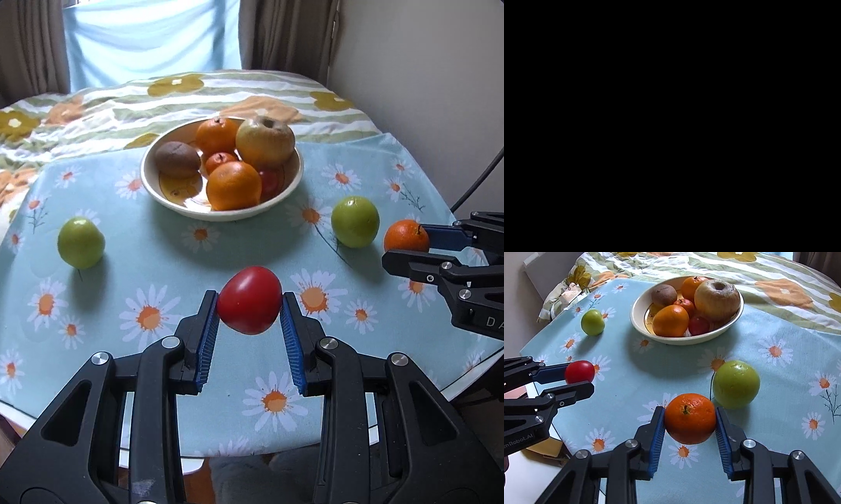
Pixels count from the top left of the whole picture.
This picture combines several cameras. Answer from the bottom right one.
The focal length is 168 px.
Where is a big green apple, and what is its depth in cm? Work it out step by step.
Pixel: (736, 384)
Opposite edges: (718, 403), (751, 366)
Size in the image = √((751 − 718)² + (403 − 366)²) = 50 px
Real size ≈ 5.4 cm
Distance from the camera = focal length × real size ÷ size in the image = 168 × 5.4 ÷ 50 = 18.1 cm
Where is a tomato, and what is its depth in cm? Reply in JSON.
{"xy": [580, 371], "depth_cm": 13.4}
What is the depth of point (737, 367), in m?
0.172
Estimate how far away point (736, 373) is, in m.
0.168
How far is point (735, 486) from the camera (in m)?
0.147
